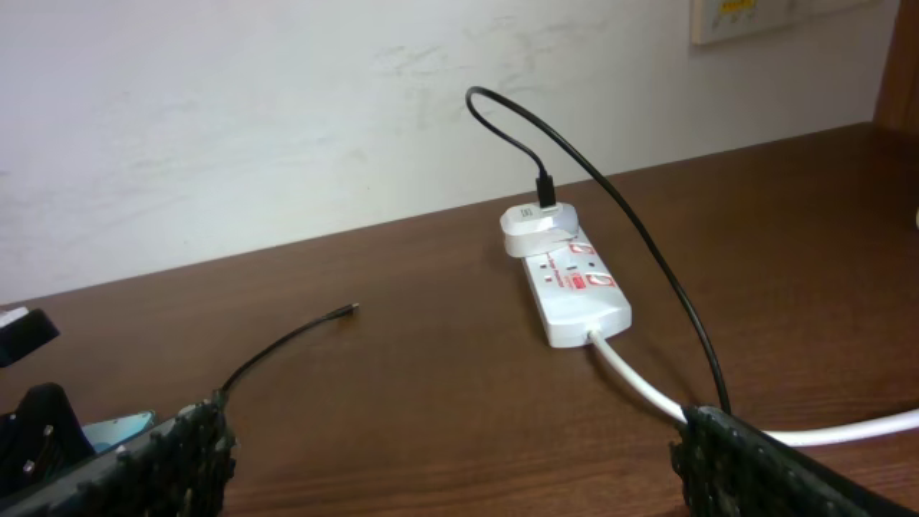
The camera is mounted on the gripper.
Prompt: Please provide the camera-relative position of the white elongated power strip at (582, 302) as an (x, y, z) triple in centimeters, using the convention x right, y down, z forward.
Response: [9.6, 3.4, 35.4]

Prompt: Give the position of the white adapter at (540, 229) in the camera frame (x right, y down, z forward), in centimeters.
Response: [7.6, -2.5, 41.7]

